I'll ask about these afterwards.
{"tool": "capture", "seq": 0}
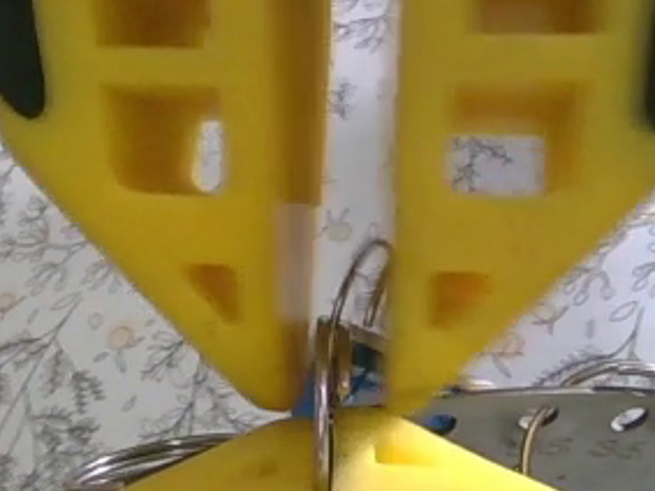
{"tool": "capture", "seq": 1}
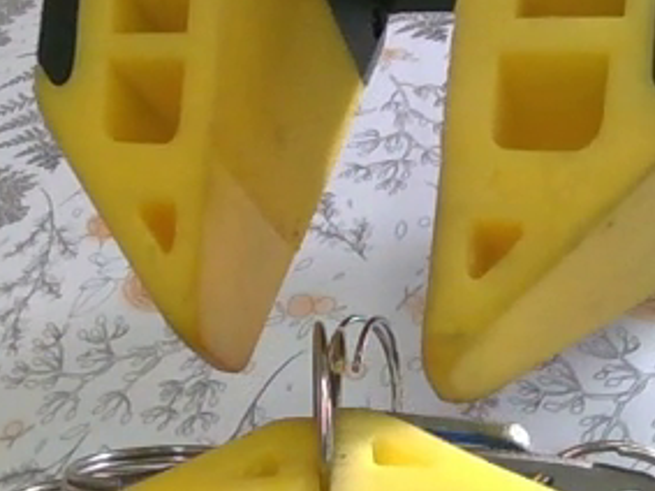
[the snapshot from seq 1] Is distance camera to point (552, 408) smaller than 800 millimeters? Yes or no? yes
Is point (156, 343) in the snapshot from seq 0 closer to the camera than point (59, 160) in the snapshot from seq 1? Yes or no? yes
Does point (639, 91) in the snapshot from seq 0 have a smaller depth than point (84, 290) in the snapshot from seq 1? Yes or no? yes
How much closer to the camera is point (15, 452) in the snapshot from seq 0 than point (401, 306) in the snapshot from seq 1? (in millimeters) 58
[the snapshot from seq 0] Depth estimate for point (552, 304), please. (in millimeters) 309
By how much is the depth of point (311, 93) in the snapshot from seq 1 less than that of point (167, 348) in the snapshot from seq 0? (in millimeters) 196
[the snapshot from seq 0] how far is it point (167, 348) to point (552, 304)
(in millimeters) 134
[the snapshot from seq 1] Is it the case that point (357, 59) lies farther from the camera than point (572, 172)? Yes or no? yes
